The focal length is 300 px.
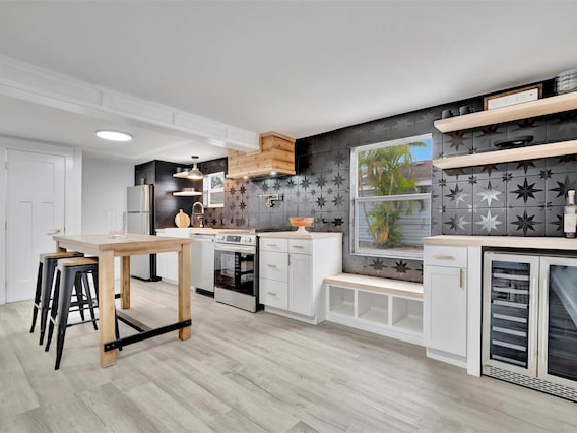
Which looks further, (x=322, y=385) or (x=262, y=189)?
(x=262, y=189)

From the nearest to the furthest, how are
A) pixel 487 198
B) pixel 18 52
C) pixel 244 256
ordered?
1. pixel 18 52
2. pixel 487 198
3. pixel 244 256

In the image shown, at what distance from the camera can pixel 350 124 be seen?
3.54 metres

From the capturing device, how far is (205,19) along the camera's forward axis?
1741mm

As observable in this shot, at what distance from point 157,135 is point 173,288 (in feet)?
7.99

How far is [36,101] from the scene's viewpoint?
2391 millimetres

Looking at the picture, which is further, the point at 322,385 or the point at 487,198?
the point at 487,198

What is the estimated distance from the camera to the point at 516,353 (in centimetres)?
202

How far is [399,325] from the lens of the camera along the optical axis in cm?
283

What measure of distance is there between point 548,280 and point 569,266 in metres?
0.14

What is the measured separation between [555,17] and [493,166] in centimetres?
122

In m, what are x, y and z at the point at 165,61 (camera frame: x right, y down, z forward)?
(-0.90, -1.13, 2.20)

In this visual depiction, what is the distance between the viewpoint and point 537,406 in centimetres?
178

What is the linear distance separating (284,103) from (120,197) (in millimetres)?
4443

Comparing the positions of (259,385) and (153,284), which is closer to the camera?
(259,385)

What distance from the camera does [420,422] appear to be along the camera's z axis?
1.65m

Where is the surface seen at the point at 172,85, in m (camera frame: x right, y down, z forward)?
(-1.00, -1.13, 2.60)

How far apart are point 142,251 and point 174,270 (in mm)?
2589

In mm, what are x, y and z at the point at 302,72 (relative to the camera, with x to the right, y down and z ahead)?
(110, -1129, 2338)

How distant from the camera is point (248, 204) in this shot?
4880 millimetres

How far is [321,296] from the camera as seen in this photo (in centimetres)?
332

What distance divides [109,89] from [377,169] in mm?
2824

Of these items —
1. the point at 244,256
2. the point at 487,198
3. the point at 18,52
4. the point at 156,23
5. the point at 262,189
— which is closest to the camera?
the point at 156,23
